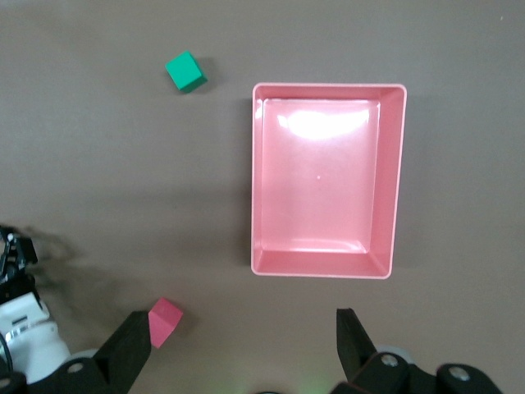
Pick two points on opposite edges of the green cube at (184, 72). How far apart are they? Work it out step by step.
Real span ≈ 5.2 cm
Edge pixels: (173, 80), (198, 64)
Span in pixels = sqrt((198 - 173)^2 + (80 - 64)^2) = 30 px
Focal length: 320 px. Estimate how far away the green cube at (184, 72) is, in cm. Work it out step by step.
Depth = focal length * real span / span in pixels = 320 * 5.2 / 30 = 55.5 cm
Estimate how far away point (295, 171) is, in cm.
61.8
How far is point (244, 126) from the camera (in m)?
0.609
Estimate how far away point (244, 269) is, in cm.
66.0
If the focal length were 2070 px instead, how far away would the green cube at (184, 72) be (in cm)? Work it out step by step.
Depth = focal length * real span / span in pixels = 2070 * 5.2 / 30 = 358.8 cm
